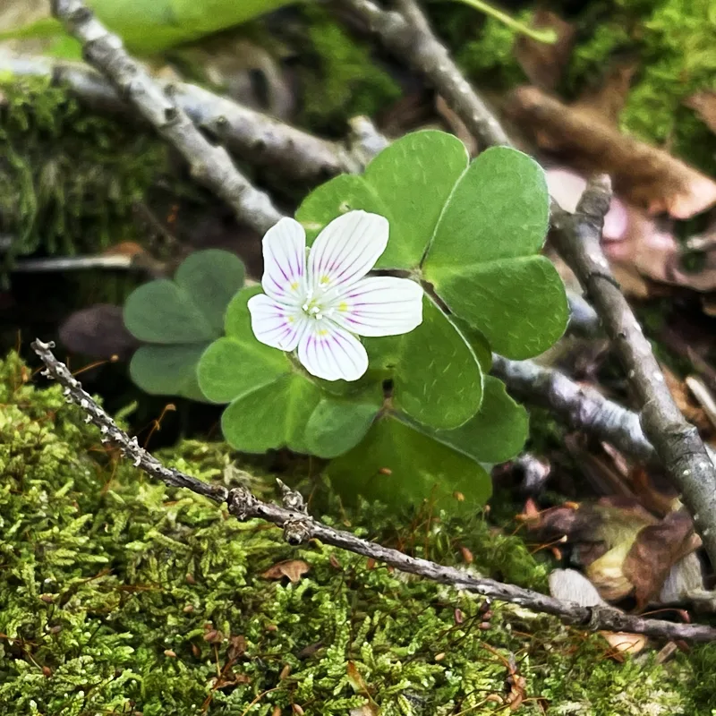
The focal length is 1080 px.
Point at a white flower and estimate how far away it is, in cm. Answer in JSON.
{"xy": [331, 295], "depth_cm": 11.4}
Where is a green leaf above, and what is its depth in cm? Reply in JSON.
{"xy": [460, 232], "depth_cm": 11.6}
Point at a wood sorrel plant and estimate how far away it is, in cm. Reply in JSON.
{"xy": [406, 324], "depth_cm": 10.8}
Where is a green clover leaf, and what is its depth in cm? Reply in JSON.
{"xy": [181, 320], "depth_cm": 13.8}
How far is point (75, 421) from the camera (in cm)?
12.4
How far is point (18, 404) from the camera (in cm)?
12.2
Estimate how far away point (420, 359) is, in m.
0.12
